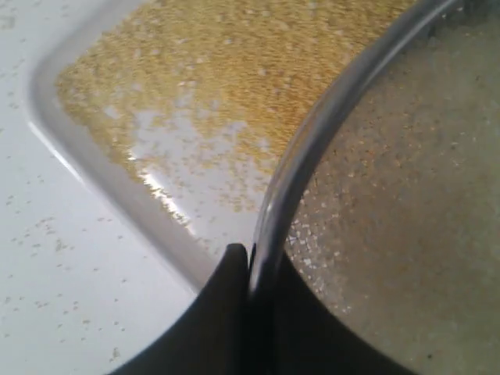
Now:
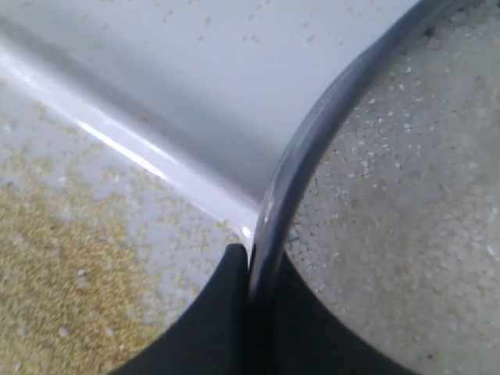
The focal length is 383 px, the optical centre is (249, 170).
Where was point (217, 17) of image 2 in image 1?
out of view
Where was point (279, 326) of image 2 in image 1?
on the gripper
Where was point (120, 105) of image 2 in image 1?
out of view
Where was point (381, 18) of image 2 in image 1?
out of view
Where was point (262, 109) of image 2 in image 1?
out of view
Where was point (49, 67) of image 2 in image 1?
out of view
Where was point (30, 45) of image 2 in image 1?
out of view
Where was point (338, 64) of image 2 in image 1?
out of view
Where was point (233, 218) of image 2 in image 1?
out of view
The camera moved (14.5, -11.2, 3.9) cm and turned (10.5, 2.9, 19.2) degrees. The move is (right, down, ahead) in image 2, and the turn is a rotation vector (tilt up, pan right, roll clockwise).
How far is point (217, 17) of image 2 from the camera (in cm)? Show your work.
In image 1: out of view, so can't triangulate
Estimated depth ≈ 18.3 cm
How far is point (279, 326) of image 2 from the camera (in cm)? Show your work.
In image 1: it moves with the camera, so can't triangulate
Estimated depth ≈ 7.5 cm
